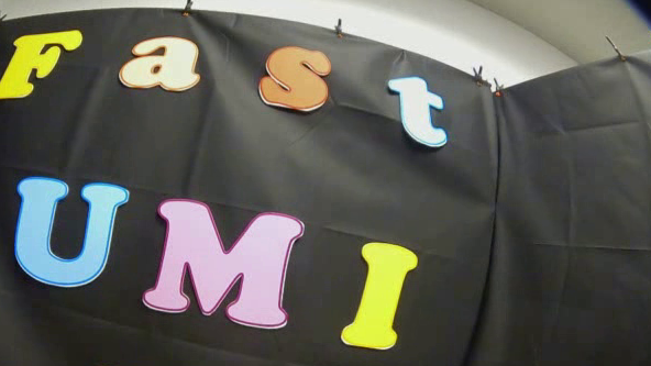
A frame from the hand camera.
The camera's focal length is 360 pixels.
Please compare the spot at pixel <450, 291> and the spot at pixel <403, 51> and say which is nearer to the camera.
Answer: spot at pixel <450, 291>
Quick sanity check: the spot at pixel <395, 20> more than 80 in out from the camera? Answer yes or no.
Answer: no
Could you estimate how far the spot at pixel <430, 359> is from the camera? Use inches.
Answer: 33.9
